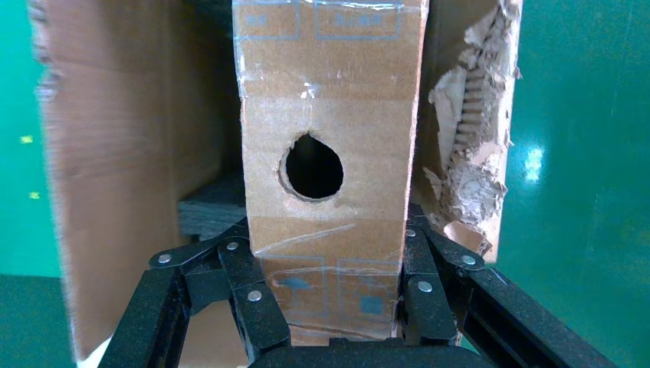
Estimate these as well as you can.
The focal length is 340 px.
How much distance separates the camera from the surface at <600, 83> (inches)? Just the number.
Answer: 14.7
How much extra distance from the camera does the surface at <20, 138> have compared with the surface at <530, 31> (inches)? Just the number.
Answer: 2.5
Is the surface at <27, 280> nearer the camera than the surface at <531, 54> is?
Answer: no
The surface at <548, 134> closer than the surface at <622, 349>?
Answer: yes
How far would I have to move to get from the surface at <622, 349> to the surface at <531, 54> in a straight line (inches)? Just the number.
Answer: 16.9
